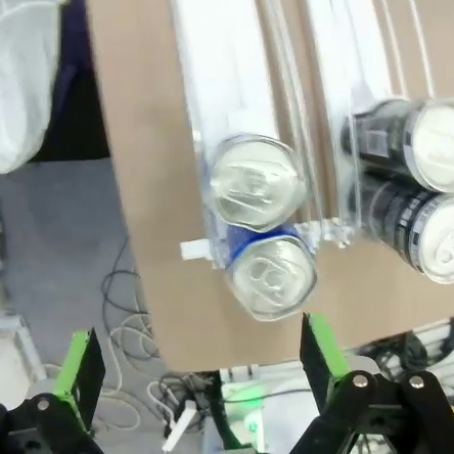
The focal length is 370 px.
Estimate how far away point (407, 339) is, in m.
0.472
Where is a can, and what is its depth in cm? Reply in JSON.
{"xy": [258, 185], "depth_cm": 19.2}
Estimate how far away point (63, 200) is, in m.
1.316
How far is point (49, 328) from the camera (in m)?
1.433
